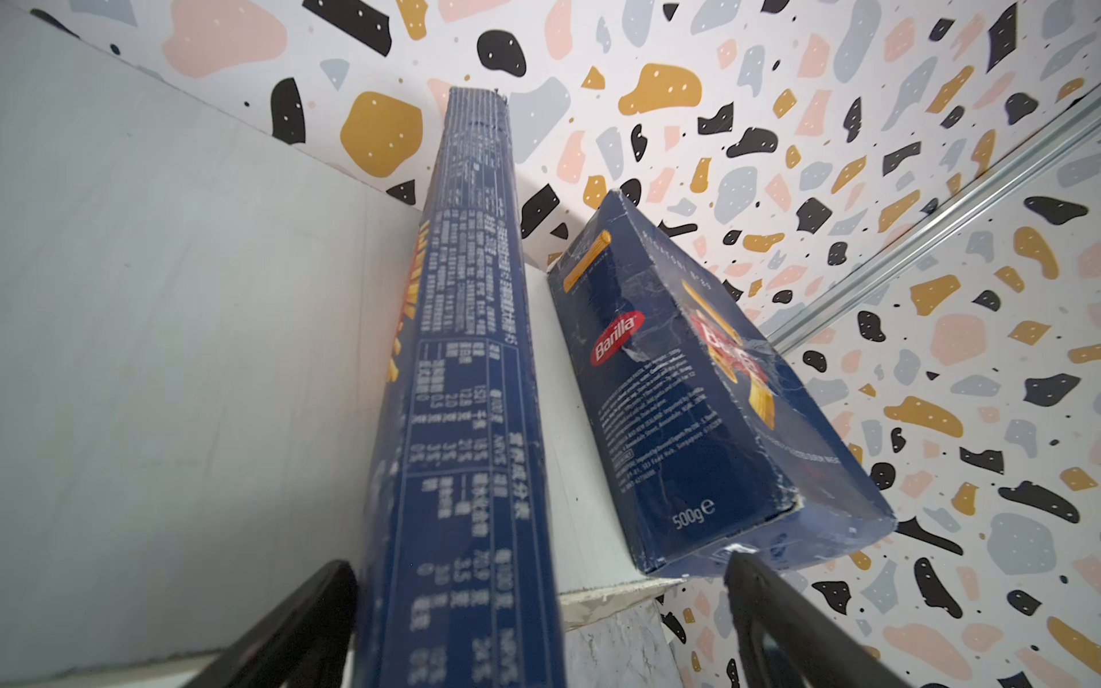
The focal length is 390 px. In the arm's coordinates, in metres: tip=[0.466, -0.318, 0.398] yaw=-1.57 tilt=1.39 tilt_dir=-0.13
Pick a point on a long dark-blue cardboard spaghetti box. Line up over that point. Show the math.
Long dark-blue cardboard spaghetti box: at (731, 471)
Spot straight below the gripper: (467, 633)
Error right in the image ≈ 0.071 m
Error up in the image ≈ 0.046 m
Image right, in the arm's axes = (cos(yaw), sin(yaw)) = (cos(-1.57), sin(-1.57)) = (0.001, -1.000)
Image up, in the arm's axes = (-sin(yaw), cos(yaw)) = (1.000, 0.001)
Move = error right × image right + error up × image up = 0.071 × (0.001, -1.000) + 0.046 × (1.000, 0.001) = (0.046, -0.071) m
New position = tip + move = (0.466, -0.318) + (0.046, -0.071) = (0.512, -0.389) m
Length of the move = √(0.046² + (-0.071)²) = 0.085 m
Already lined up (within 0.02 m)? 0.085 ≥ 0.02, so no
